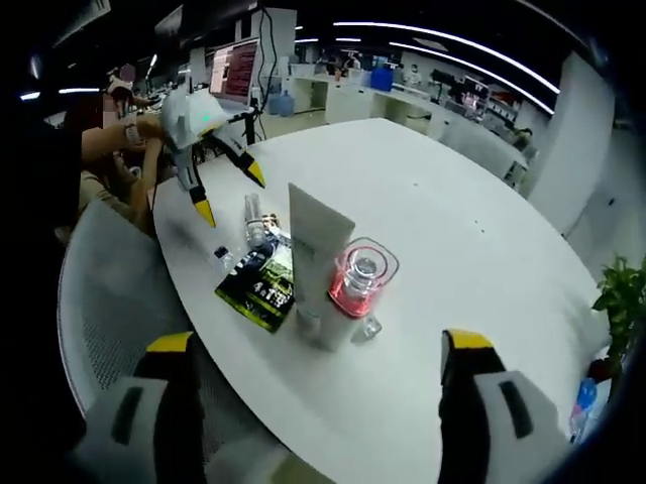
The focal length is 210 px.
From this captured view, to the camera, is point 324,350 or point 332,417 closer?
point 332,417

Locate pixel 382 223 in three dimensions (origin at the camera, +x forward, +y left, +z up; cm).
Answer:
(41.1, -12.2, 3.6)

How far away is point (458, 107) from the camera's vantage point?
2.237 metres

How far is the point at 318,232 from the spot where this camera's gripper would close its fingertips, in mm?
68

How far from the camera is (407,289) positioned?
311 mm

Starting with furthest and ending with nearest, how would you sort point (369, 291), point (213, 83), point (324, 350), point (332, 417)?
point (213, 83) → point (324, 350) → point (332, 417) → point (369, 291)

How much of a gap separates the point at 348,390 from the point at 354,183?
0.439 metres

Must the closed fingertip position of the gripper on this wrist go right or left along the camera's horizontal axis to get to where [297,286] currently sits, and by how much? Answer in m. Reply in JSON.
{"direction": "left", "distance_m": 0.036}

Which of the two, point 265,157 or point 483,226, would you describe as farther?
point 265,157

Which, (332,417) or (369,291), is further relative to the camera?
(332,417)

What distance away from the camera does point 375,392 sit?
20.6 cm

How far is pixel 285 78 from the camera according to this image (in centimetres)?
286.4

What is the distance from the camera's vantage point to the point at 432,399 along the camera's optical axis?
193mm

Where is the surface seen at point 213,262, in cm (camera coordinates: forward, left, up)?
(31.8, 17.7, -3.5)

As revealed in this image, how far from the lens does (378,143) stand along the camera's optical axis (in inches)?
27.91

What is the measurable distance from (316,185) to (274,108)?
350.7 cm

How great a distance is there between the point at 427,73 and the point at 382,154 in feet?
17.587

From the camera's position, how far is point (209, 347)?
22.7cm

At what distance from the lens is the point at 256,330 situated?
25.4cm

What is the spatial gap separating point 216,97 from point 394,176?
2.268 ft

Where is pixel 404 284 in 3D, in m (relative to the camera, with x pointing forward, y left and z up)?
(0.317, -0.134, -0.070)

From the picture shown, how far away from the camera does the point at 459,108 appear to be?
223.6cm

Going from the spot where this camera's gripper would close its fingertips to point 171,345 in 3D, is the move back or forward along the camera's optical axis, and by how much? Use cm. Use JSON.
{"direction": "back", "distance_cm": 5.2}

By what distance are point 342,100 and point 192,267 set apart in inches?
116.31

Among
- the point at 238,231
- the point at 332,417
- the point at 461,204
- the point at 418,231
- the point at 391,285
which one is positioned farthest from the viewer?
the point at 461,204

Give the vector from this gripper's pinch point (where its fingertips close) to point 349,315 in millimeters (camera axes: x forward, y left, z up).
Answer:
(28, -11, -1)

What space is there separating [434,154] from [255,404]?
94.0 centimetres
